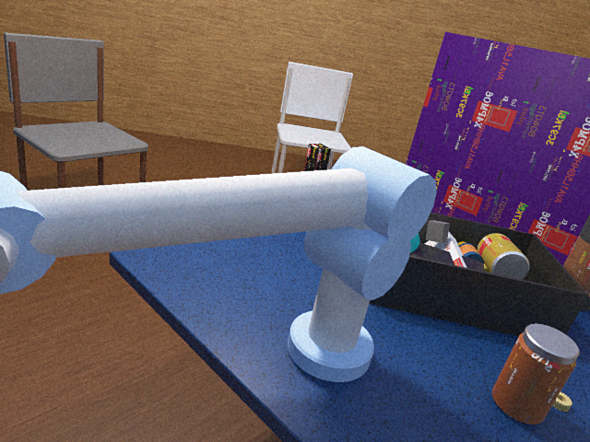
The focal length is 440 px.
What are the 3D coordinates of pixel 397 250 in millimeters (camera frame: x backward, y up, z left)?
(-609, -40, -141)

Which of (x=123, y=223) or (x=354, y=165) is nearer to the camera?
(x=123, y=223)

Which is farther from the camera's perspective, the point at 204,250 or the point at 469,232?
the point at 469,232

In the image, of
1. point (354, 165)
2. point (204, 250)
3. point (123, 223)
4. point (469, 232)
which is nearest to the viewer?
point (123, 223)

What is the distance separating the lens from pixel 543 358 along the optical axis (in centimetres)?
61.9

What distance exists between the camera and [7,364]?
1379mm

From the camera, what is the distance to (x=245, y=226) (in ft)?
1.792

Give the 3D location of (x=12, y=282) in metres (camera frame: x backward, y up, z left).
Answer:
(-0.487, -0.067, 0.311)

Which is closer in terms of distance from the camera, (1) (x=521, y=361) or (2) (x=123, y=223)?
(2) (x=123, y=223)

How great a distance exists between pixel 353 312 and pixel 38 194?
435 mm

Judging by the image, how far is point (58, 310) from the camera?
5.355ft

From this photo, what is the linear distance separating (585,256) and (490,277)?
307 mm

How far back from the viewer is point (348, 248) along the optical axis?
594mm

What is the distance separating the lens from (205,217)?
52.6cm

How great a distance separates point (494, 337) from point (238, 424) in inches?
32.70

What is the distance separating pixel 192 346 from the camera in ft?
2.352

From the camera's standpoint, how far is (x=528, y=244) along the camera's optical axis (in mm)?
1055

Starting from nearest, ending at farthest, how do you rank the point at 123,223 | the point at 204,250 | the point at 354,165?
the point at 123,223, the point at 354,165, the point at 204,250

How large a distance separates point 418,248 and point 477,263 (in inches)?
4.88

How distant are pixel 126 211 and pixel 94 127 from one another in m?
1.885

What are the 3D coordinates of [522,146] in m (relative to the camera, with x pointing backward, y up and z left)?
(-1.355, 0.227, -0.695)

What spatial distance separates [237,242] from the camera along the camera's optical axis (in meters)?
1.003

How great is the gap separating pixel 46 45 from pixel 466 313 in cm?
200.6
